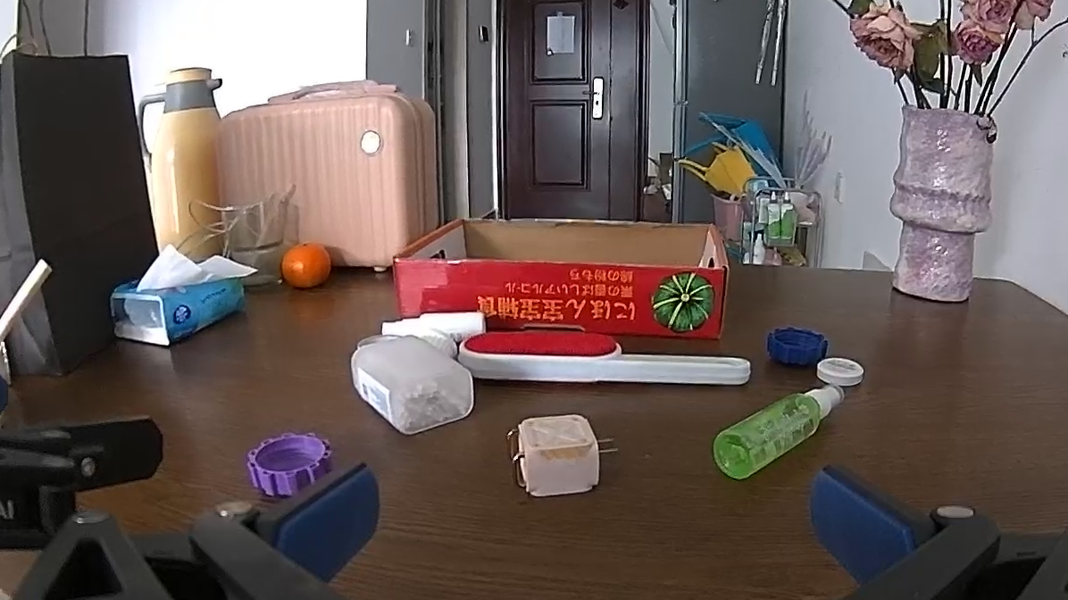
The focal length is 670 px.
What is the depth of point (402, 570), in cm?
30.8
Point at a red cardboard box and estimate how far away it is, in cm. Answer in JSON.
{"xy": [559, 298], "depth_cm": 63.1}
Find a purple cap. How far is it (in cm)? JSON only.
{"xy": [287, 462], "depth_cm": 38.2}
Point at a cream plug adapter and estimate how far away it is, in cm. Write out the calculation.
Location: (559, 454)
Edge pixels: (515, 459), (599, 452)
Apparent size = sqrt((599 - 515)^2 + (459 - 452)^2) = 84 px
Real size ≈ 4.8 cm
Distance from the camera = focal length * real size / apparent size = 670 * 4.8 / 84 = 38.3 cm
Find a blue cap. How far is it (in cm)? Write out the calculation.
Location: (797, 346)
Edge pixels: (765, 344), (828, 351)
Apparent size = sqrt((828 - 765)^2 + (351 - 344)^2) = 63 px
Real size ≈ 5.7 cm
Distance from the camera = focal length * real size / apparent size = 670 * 5.7 / 63 = 60.6 cm
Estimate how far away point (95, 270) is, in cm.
56.6
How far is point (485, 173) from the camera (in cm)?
487.0
